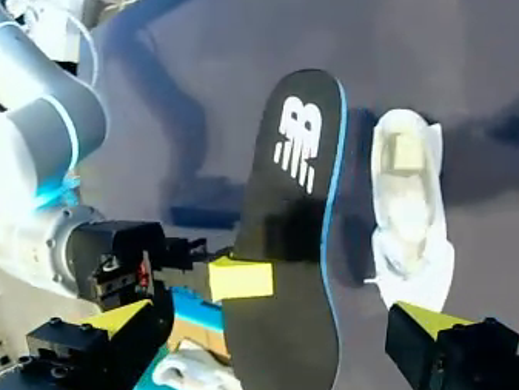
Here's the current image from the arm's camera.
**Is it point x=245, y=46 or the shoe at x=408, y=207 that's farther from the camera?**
Point x=245, y=46.

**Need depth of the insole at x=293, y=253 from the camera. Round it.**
~20 cm.

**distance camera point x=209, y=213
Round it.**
~61 cm.

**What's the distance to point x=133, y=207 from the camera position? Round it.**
~73 cm.

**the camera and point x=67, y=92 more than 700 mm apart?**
No.

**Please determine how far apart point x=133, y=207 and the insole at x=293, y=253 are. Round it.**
~62 cm.

